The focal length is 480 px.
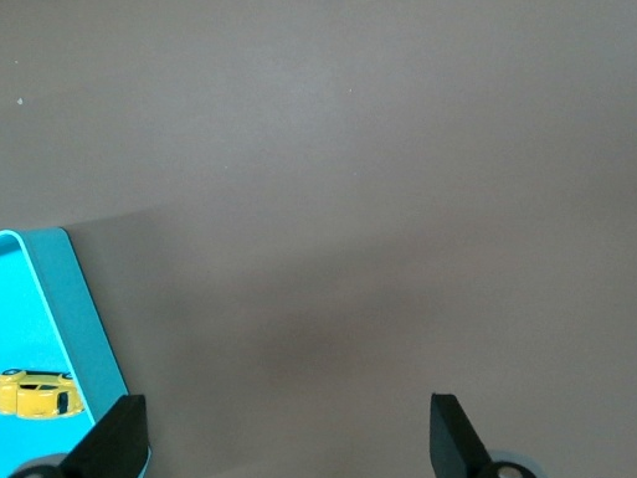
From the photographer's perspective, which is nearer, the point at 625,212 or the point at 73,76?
the point at 73,76

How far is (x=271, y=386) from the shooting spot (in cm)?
59.0

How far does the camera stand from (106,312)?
56.9cm

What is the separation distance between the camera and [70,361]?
0.472 metres

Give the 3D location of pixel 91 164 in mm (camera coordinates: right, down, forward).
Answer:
(-257, -84, 540)

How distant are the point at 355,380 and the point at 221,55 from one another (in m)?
0.411

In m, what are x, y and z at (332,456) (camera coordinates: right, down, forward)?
(0.017, 0.270, 0.607)

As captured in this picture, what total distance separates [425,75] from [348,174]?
14.1 centimetres

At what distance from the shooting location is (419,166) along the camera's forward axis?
0.552 metres

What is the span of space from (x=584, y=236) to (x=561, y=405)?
215mm

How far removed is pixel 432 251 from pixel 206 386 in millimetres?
316

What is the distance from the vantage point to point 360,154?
54.8 centimetres

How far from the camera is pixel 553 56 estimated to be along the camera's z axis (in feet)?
1.759

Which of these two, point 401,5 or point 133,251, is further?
point 133,251

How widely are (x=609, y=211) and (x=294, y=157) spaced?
0.379 metres

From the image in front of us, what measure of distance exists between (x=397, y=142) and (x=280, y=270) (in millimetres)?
201

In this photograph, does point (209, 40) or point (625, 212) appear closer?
point (209, 40)

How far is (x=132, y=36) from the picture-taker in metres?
0.519

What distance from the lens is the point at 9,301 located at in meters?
0.561

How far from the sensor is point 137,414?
0.146 meters

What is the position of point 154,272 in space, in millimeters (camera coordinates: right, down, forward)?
(-191, 39, 563)
